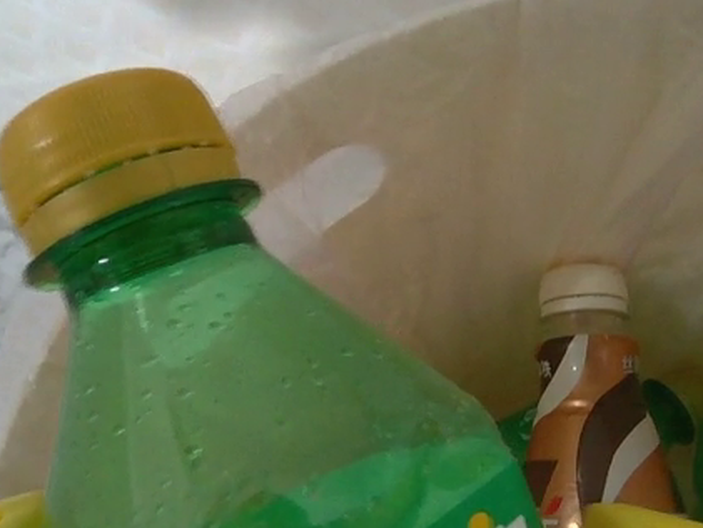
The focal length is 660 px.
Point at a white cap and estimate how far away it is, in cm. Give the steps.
Position in the image: (583, 286)
Edge pixels: (539, 291), (626, 289)
Size in the image = √((626 - 539)² + (291 - 289)²) = 87 px
True size ≈ 3.1 cm
Depth = focal length × true size / size in the image = 660 × 3.1 / 87 = 23.5 cm
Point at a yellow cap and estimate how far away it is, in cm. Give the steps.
Position in the image: (119, 139)
Edge pixels: (2, 189), (210, 108)
Size in the image = √((210 - 2)² + (189 - 108)²) = 223 px
True size ≈ 2.9 cm
Depth = focal length × true size / size in the image = 660 × 2.9 / 223 = 8.6 cm
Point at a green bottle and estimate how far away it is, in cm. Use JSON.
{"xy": [279, 498], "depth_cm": 6.8}
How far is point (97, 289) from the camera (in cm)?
8.3
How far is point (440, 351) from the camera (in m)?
0.28
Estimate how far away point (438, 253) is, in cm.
23.1
